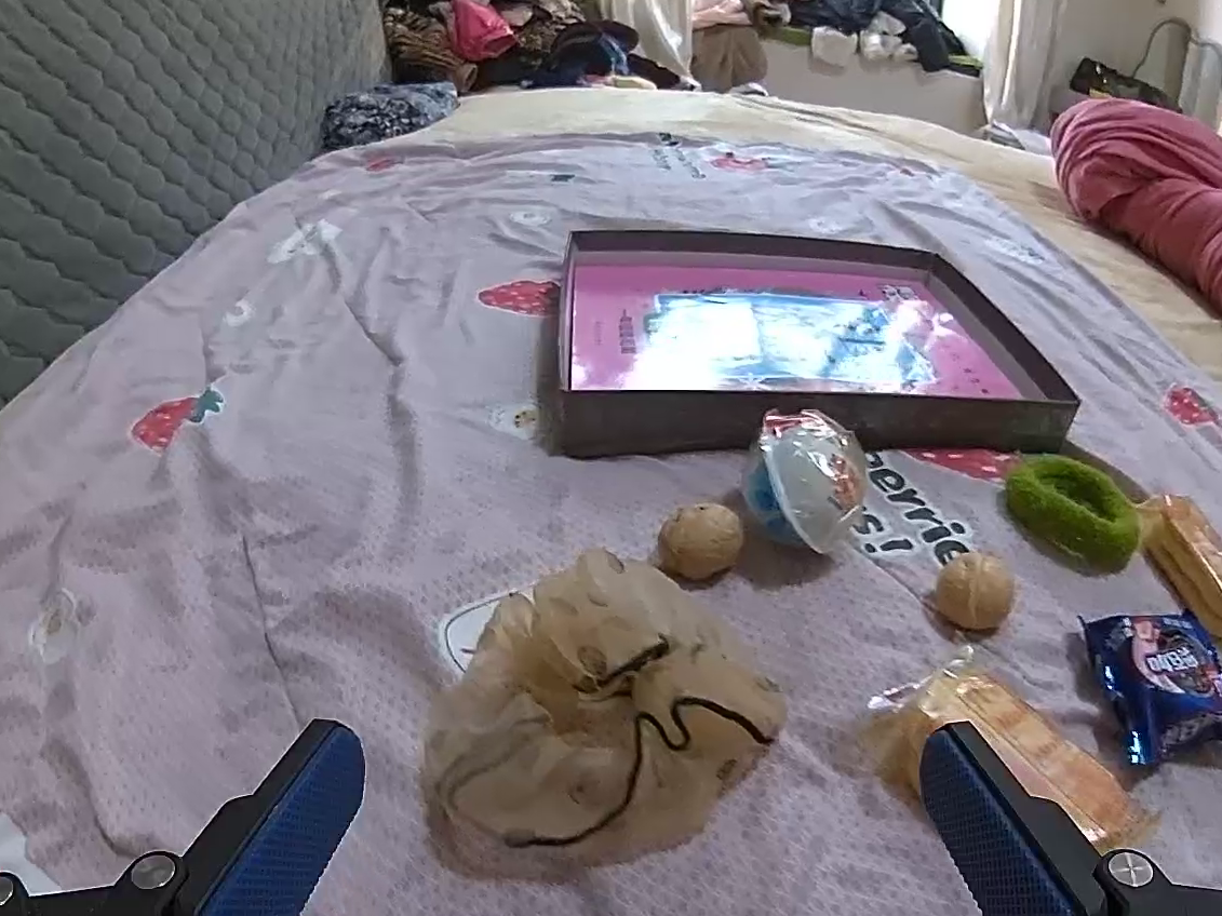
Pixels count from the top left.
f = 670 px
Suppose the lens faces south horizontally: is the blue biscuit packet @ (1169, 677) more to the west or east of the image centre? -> West
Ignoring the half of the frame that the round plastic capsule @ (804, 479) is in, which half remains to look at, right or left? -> Left
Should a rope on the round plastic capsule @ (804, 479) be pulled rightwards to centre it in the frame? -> No
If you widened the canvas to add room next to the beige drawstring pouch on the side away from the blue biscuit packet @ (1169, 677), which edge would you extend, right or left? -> Left
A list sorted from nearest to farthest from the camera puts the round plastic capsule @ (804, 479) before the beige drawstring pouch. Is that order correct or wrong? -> Wrong
